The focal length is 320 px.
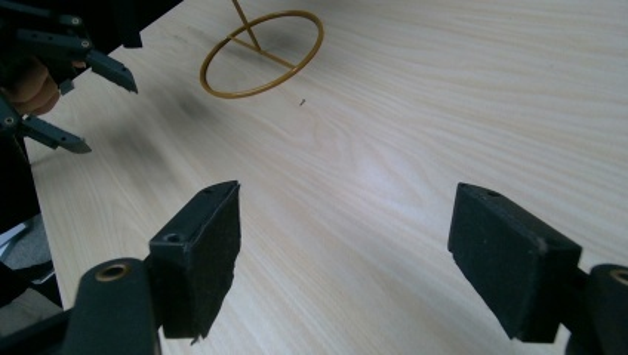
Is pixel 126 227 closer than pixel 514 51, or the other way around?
pixel 514 51

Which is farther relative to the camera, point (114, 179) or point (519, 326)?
point (114, 179)

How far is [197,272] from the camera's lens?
0.07 meters

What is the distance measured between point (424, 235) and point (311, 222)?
7.6cm

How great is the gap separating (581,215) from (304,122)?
0.675ft

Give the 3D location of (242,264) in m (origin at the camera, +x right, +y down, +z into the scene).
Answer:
(-0.050, 0.061, 0.227)

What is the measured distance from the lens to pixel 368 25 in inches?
13.55

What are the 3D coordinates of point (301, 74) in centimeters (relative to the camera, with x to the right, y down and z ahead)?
(-1.2, -10.6, 33.3)

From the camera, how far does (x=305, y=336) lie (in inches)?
7.28

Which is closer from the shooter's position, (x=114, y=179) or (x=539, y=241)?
(x=539, y=241)

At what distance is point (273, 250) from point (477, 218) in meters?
0.16

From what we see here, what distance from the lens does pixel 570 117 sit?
20.9 centimetres

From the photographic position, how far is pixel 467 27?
0.955 ft

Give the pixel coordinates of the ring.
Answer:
[267,53]

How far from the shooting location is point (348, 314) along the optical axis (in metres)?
0.18

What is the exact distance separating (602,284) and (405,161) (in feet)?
0.57

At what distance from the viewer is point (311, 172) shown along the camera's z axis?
0.25 meters

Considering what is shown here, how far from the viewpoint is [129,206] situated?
0.30 metres
